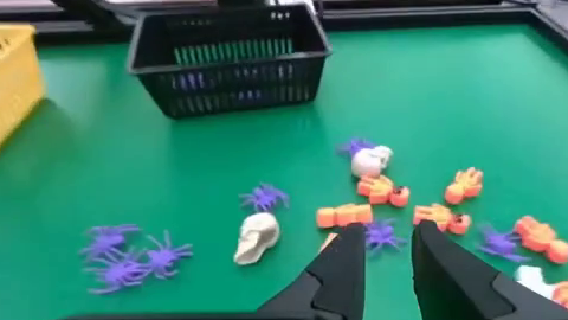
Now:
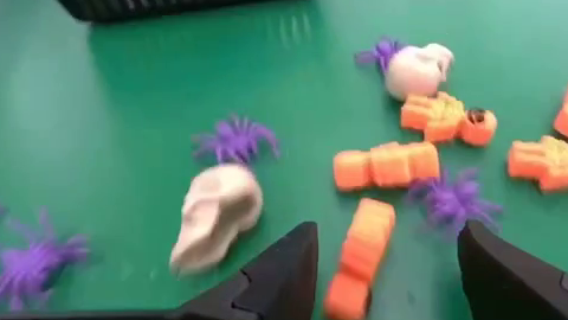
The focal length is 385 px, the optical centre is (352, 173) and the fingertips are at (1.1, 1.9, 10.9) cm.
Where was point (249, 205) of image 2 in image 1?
[273, 234]
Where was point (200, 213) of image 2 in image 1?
[250, 237]
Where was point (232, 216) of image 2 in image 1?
[264, 239]
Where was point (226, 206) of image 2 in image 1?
[262, 234]
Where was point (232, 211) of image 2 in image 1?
[265, 237]
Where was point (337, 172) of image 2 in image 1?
[318, 219]
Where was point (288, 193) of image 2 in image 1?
[291, 229]
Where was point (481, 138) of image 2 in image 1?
[399, 202]
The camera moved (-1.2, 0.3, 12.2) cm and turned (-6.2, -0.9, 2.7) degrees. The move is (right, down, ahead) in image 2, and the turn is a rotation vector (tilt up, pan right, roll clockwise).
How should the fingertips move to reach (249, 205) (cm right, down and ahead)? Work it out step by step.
Same point in image 1: (273, 234)
Lens distortion: small
Corrected for the turn = (273, 234) rotated by (6.2, 0.9, -2.7) degrees = (282, 195)
Shift in x = 282 − 249 = 33 px
Pixels from centre = 282 − 352 = -70 px
Depth = (focal length × move right − pixels from centre × move ahead) / shift = (385 × (-1.2) − (-70) × 12.2) / 33 = (-462 − (-854)) / 33 = 392 / 33 = 11.9 cm
Right of the camera = (x − centre x) × depth / focal length = (249 − 352) × 11.9 / 385 = -3.2 cm
Down from the camera = (y − centre y) × depth / focal length = (205 − 173) × 11.9 / 385 = 1.0 cm
From the fingertips = (right, down, depth) − fingertips = (-3.2, 1.0, 11.9) − (1.1, 1.9, 10.9) = (-4.3, -0.9, 1.0) cm
Between the fingers? maybe
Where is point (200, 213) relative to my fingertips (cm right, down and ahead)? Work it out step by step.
Same point in image 1: (250, 237)
Lens distortion: small
Corrected for the turn = (250, 237) rotated by (6.2, 0.9, -2.7) degrees = (260, 199)
Shift in x = 260 − 200 = 60 px
Pixels from centre = 260 − 352 = -92 px
Depth = (focal length × move right − pixels from centre × move ahead) / shift = (385 × (-1.2) − (-92) × 12.2) / 60 = (-462 − (-1122.4)) / 60 = 660.4 / 60 = 11.0 cm
Right of the camera = (x − centre x) × depth / focal length = (200 − 352) × 11.0 / 385 = -4.3 cm
Down from the camera = (y − centre y) × depth / focal length = (213 − 173) × 11.0 / 385 = 1.1 cm
From the fingertips = (right, down, depth) − fingertips = (-4.3, 1.1, 11.0) − (1.1, 1.9, 10.9) = (-5.4, -0.8, 0.1) cm
Between the fingers? no
